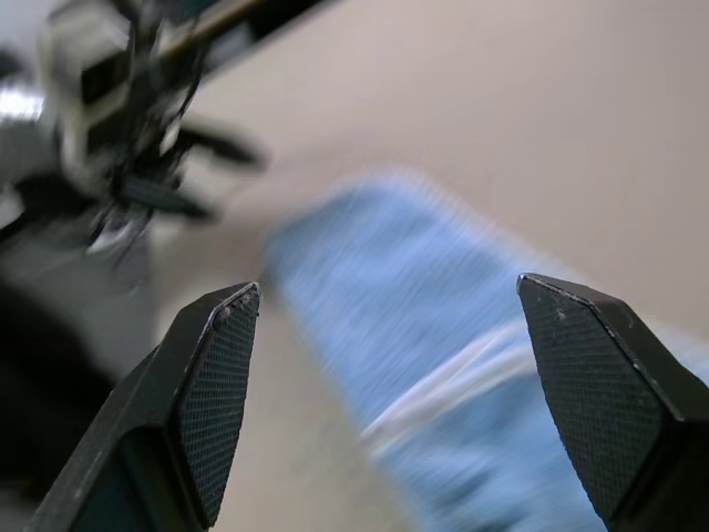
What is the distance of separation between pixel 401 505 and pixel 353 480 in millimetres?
24

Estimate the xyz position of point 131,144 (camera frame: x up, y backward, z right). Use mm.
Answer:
(76, -273, -137)

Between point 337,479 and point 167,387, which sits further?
point 337,479

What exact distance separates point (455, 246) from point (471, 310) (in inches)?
1.67

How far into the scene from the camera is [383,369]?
0.196 m

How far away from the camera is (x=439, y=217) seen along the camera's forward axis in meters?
0.246

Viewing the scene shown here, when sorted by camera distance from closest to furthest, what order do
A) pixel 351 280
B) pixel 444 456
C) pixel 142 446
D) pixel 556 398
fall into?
pixel 142 446, pixel 556 398, pixel 444 456, pixel 351 280

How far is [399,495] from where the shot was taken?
0.159 metres

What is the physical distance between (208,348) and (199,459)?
1.6 centimetres

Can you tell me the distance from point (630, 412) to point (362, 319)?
0.160 meters

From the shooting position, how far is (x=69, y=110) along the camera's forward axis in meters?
0.237

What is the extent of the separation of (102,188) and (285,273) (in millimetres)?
125

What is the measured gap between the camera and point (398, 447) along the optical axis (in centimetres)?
17.0

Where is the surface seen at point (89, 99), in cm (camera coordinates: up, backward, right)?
(9.1, -23.5, -14.1)

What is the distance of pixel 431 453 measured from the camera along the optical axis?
162 millimetres

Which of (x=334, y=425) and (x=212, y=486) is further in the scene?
(x=334, y=425)

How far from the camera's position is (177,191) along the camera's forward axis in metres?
0.272

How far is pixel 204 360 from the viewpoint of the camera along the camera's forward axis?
6.7 cm

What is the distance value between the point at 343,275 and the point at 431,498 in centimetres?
12.5

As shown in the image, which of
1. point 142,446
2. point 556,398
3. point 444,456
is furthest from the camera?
point 444,456

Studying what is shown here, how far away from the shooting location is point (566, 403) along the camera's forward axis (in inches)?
3.17

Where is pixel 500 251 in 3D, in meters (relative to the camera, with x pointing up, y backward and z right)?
(0.007, -0.213, 0.074)

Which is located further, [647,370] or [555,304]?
[555,304]
